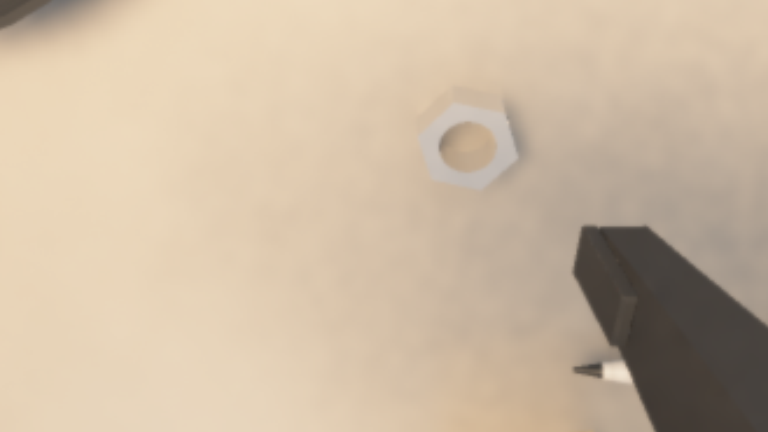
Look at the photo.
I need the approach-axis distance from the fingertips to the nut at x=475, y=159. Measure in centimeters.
Close to 12.9 cm.
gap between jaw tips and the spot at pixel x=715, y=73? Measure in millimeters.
It measures 186 mm.
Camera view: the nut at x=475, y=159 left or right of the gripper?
Right, judging by the image.
